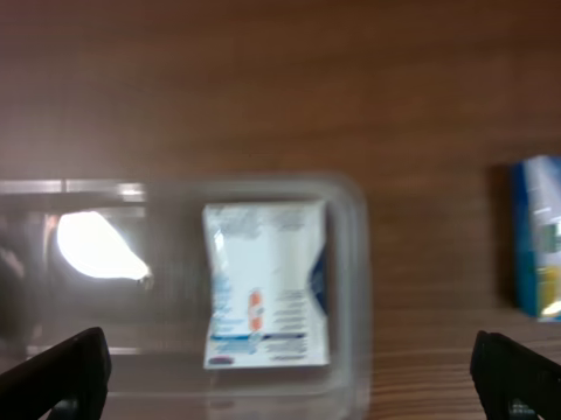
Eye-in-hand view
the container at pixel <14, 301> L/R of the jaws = left
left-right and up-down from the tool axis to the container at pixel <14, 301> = left: 9.1 inches, then down: 4.9 inches
